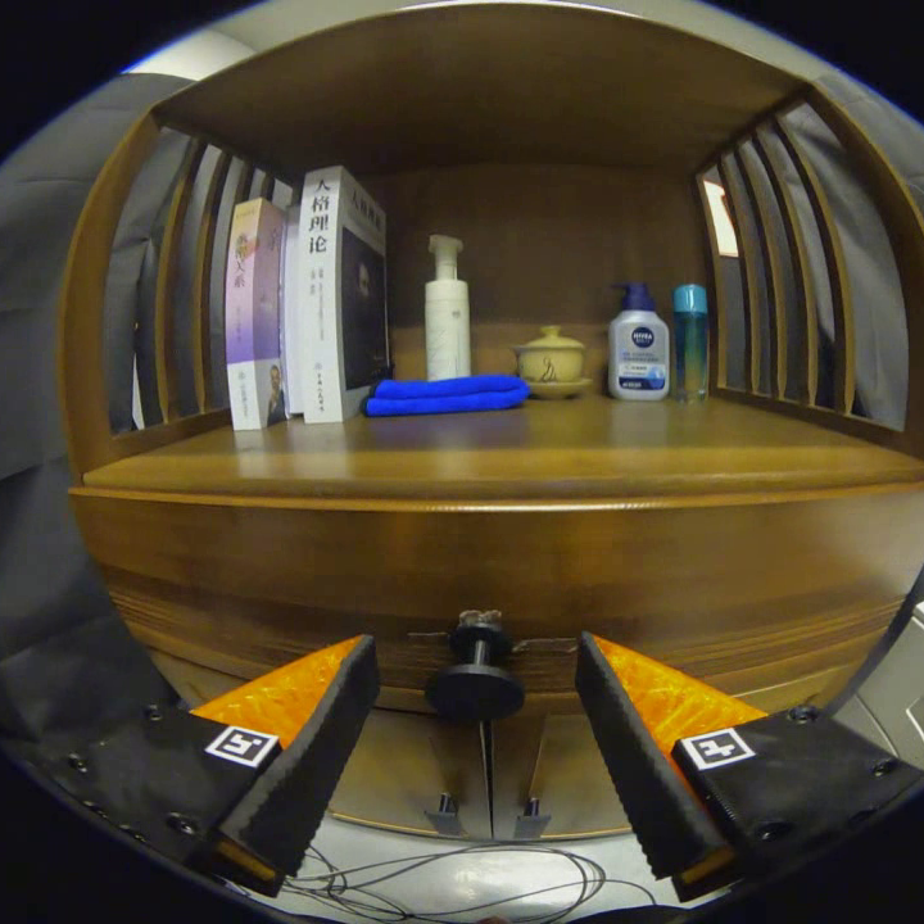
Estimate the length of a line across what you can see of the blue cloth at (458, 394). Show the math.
Real span ≈ 13.1 cm
Edge pixels: (368, 400), (528, 390)
Span in the image = √((528 − 368)² + (400 − 390)²) = 160 px
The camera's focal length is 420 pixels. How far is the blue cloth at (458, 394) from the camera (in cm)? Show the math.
Distance from the camera = focal length × real span ÷ span in the image = 420 × 13.1 ÷ 160 = 34.4 cm
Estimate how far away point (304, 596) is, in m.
0.169
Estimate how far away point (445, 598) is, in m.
0.163
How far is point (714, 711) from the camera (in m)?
0.083
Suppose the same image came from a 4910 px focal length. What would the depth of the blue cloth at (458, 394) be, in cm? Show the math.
Distance from the camera = focal length × real span ÷ span in the image = 4910 × 13.1 ÷ 160 = 402.0 cm
